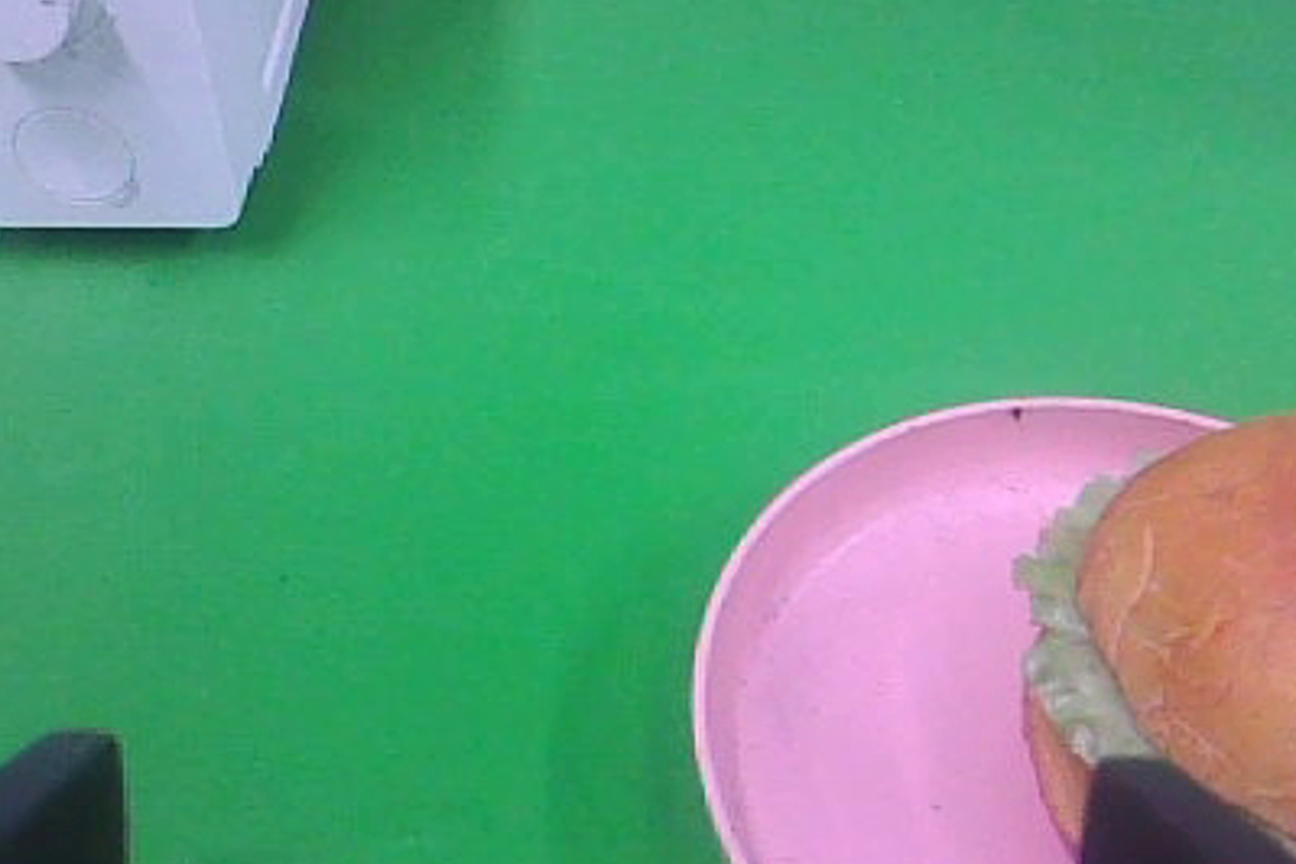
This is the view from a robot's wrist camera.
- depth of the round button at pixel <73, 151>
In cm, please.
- roughly 49.3 cm
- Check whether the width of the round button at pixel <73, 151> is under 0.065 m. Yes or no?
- yes
